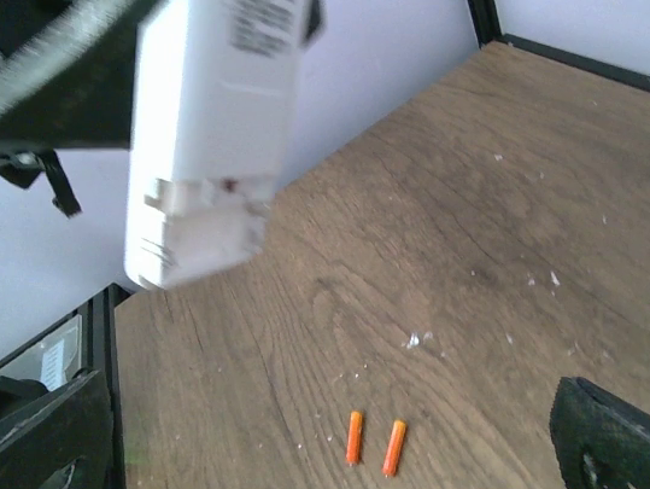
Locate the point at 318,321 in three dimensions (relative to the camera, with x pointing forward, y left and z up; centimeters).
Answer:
(51.2, 0.6, -8.3)

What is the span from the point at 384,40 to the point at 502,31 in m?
0.202

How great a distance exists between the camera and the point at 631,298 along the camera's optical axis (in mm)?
375

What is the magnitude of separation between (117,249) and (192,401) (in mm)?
318

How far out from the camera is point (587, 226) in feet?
1.424

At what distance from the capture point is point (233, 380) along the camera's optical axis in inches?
20.25

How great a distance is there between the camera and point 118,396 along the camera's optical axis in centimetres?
9.1

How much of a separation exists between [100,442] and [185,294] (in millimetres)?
588

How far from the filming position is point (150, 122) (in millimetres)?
121

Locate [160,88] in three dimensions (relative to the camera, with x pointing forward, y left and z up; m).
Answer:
(0.118, 0.041, 0.039)

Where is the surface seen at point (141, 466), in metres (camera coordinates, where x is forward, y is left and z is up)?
(0.499, 0.192, -0.233)

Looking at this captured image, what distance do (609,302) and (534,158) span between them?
198 millimetres

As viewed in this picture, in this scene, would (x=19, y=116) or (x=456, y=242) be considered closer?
(x=19, y=116)

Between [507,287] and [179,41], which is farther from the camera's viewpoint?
[507,287]

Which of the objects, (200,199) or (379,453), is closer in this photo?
(200,199)

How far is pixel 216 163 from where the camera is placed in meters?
0.131

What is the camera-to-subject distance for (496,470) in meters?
0.343

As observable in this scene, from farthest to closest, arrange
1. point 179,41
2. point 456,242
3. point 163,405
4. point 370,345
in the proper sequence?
point 163,405 > point 456,242 > point 370,345 > point 179,41

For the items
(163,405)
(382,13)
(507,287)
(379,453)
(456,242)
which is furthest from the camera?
(382,13)

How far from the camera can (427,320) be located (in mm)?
451

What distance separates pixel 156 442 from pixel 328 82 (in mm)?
534

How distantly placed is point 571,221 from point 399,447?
0.870ft

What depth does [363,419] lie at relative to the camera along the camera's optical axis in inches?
16.43
